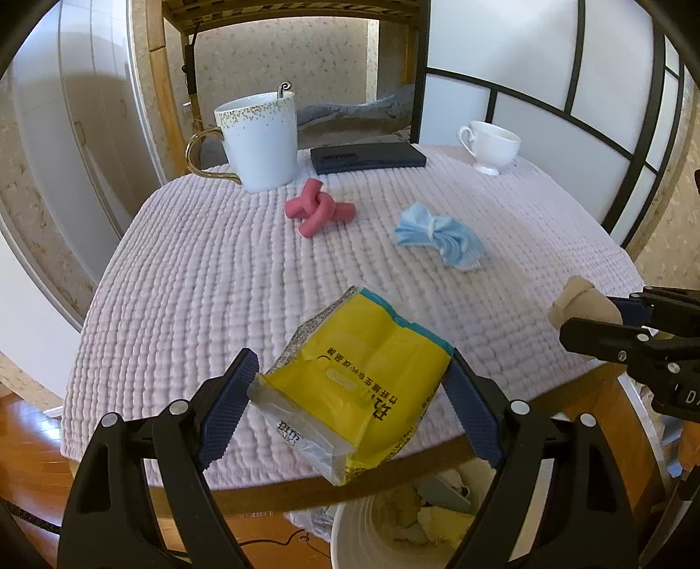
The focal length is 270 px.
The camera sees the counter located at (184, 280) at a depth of 21 centimeters.
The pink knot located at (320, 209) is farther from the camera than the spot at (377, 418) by 14 centimeters.
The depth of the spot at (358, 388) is 9 centimeters.
